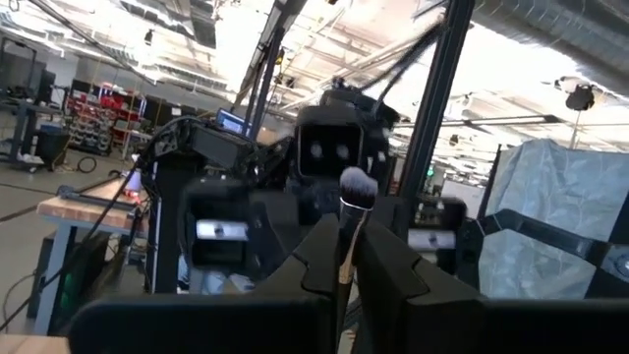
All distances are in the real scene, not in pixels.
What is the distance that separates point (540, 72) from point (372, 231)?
14.231 feet

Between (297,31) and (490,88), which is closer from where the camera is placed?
(490,88)

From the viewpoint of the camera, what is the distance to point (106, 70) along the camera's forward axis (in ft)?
17.352

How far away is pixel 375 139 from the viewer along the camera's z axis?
224 mm

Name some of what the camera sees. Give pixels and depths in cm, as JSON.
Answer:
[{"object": "paintbrush", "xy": [350, 212], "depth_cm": 8.9}]

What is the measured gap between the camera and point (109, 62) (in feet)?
17.350

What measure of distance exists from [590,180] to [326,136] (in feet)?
6.886

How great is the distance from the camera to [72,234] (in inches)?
53.00

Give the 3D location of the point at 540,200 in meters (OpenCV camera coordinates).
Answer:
(1.353, 0.125, 1.906)

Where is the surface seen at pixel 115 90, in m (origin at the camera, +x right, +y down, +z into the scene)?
(-3.380, -1.489, 5.305)

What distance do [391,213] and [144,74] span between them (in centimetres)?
621.3

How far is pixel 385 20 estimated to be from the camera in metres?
3.820

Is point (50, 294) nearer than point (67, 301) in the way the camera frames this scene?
Yes

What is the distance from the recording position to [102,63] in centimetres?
527.6

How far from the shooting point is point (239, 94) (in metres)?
5.238

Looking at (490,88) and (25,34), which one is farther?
(25,34)

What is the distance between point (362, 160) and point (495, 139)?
480.4cm

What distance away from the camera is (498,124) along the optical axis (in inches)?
169.64
